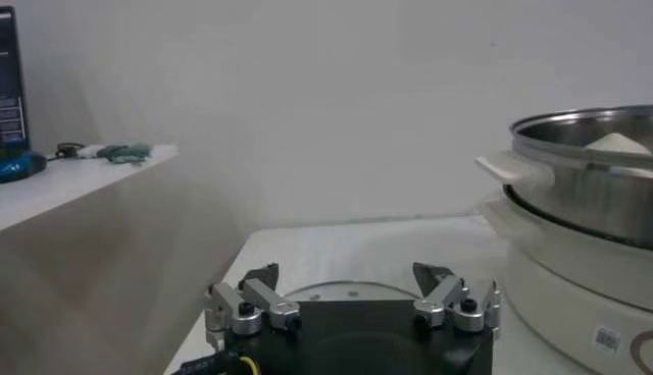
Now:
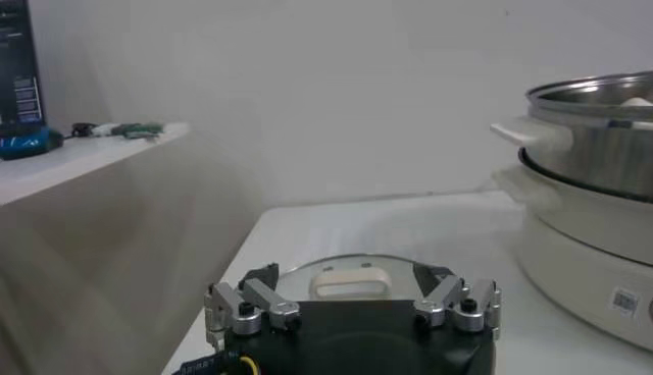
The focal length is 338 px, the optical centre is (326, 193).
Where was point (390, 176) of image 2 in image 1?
[378, 199]
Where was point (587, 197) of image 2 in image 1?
[569, 235]
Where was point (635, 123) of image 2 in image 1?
[612, 167]
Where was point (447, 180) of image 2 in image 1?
[435, 204]
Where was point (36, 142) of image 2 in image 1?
[17, 167]
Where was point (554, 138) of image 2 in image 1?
[536, 176]
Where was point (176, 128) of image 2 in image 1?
[163, 151]
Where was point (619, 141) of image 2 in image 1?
[598, 183]
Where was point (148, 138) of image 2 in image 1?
[134, 162]
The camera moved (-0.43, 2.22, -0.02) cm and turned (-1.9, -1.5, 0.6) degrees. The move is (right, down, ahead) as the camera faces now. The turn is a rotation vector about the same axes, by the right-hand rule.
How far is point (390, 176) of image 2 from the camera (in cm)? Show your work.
Same point in image 1: (378, 199)
Lens distortion: small
Without the rotation = (378, 199) rotated by (1.9, 1.5, -0.6) degrees = (387, 187)
Disparity in y = 187 - 176 = 11 px
Pixels from centre = 187 - 193 = -6 px
Depth = (focal length · move down - pixels from centre · move ahead) / disparity = (338 · 2.22 - (-6) · (-0.02)) / 11 = (750.36 - 0.12) / 11 = 750.24 / 11 = 68.2 cm
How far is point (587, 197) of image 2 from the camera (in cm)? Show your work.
Same point in image 1: (569, 235)
Lens distortion: small
Without the rotation = (569, 235) rotated by (1.9, 1.5, -0.6) degrees = (582, 222)
Disparity in y = 222 - 197 = 25 px
Pixels from centre = 222 - 193 = 29 px
Depth = (focal length · move down - pixels from centre · move ahead) / disparity = (338 · 2.22 - 29 · (-0.02)) / 25 = (750.36 - (-0.58)) / 25 = 750.94 / 25 = 30.0 cm
